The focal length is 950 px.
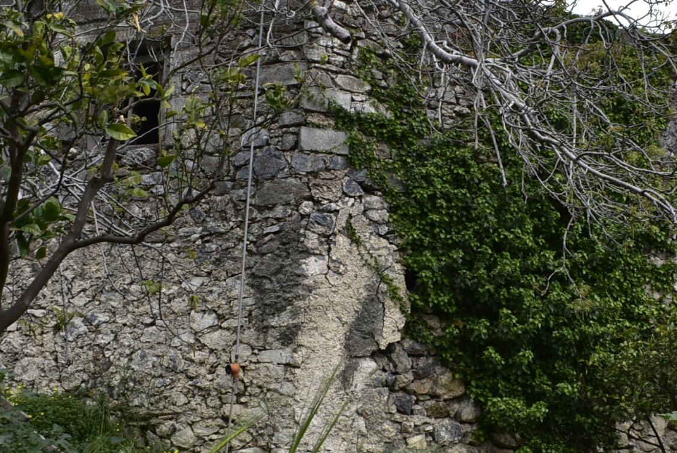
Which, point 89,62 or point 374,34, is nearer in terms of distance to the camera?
point 89,62

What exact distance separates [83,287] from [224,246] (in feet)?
3.86

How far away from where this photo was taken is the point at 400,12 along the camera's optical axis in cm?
632

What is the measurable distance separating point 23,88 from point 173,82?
3371mm

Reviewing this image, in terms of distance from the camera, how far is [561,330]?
21.4ft

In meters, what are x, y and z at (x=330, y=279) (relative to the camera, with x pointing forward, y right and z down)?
(6.07, -0.04, 0.34)

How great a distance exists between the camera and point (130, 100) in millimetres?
4097

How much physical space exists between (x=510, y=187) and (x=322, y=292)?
161cm

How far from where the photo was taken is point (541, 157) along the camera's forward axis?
5.77 metres

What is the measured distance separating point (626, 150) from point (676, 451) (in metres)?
2.36

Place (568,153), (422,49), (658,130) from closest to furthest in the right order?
1. (568,153)
2. (422,49)
3. (658,130)

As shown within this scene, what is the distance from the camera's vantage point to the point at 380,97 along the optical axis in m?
6.47

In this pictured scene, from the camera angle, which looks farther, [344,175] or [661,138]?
[661,138]

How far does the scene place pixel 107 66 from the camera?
3.10 m

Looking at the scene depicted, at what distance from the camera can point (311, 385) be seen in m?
5.96

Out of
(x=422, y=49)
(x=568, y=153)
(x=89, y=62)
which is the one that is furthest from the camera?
(x=422, y=49)

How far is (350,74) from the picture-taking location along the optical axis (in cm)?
641

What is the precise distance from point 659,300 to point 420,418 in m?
2.18

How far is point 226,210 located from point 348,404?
1523mm

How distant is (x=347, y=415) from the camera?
6038mm

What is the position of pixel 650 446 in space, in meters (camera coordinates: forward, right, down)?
(6.89, 2.35, 1.66)

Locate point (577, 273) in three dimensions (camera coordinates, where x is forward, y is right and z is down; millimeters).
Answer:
(6784, 1749, 343)

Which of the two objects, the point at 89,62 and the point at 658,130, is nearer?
the point at 89,62
